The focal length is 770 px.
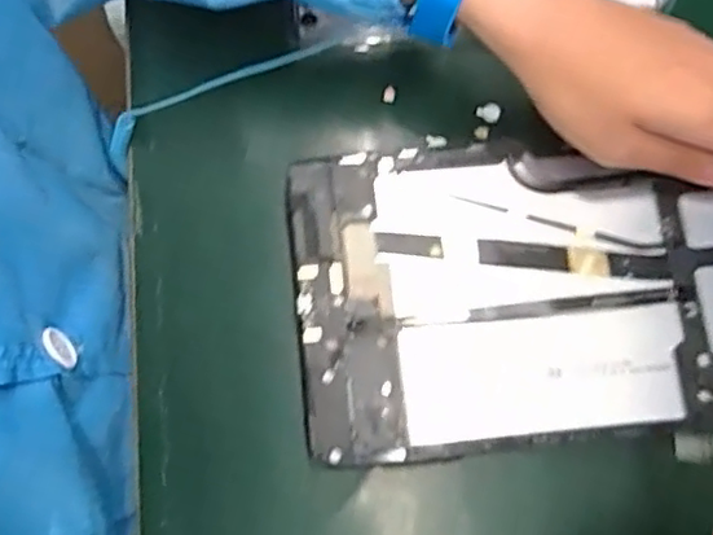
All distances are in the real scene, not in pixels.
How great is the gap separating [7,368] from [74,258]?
0.084 meters

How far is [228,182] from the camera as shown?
1.403 feet

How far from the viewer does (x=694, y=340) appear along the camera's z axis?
1.257 feet

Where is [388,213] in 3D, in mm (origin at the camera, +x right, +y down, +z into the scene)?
(16, -28, 392)

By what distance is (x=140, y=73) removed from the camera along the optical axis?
1.402ft

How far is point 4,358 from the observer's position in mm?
290

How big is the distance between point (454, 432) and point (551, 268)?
0.308 ft

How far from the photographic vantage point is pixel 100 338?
372 mm

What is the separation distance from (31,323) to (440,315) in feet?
0.619

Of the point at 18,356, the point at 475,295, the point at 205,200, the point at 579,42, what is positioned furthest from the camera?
the point at 205,200

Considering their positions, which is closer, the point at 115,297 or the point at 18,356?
the point at 18,356

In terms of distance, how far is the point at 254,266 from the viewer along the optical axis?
422mm

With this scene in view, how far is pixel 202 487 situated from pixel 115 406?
6.0 centimetres

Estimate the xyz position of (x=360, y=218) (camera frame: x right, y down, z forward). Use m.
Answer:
(0.001, -0.026, 0.389)

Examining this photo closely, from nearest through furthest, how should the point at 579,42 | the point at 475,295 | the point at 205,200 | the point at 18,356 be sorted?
the point at 18,356 → the point at 579,42 → the point at 475,295 → the point at 205,200

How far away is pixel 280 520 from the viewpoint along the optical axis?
38.7 cm

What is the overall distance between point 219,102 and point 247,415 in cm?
17.4

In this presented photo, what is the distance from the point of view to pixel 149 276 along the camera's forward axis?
0.410 metres

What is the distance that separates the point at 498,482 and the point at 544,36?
0.724 ft

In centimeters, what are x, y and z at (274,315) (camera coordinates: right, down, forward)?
(-4.5, 2.5, 41.6)

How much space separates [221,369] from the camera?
40.6 cm

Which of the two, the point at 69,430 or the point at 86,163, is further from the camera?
the point at 86,163

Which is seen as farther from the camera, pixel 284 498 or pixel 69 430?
pixel 284 498
